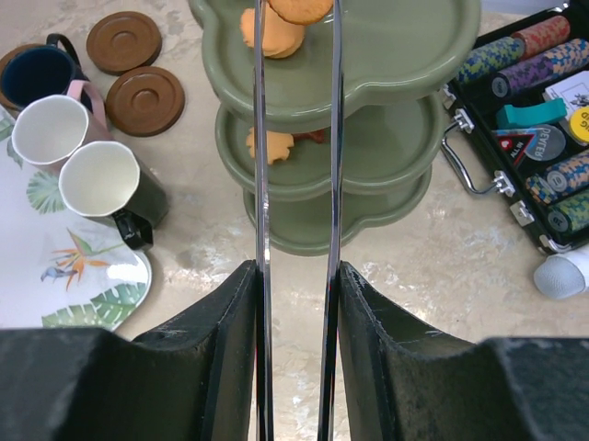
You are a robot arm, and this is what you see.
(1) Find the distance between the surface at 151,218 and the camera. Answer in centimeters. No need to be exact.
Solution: 42 cm.
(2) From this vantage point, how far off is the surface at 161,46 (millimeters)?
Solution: 540 mm.
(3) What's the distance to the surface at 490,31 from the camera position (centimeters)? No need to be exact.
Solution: 53 cm.
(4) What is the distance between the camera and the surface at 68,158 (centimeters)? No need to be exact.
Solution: 37 cm.
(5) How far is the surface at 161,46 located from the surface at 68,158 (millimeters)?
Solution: 263 mm.
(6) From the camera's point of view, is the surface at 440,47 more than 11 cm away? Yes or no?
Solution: Yes.
